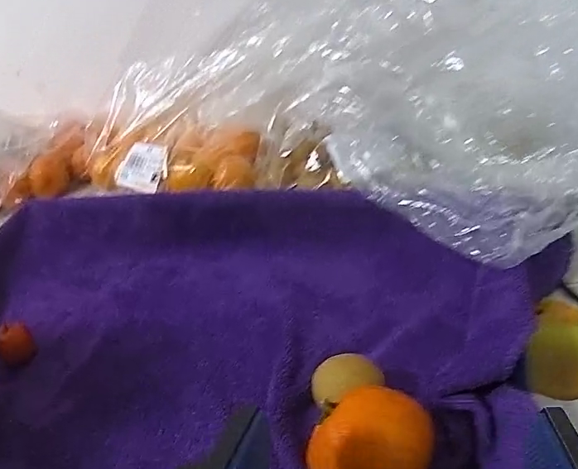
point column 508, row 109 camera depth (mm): 244
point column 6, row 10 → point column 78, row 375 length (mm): 443
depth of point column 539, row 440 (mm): 95
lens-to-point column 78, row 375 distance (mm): 234
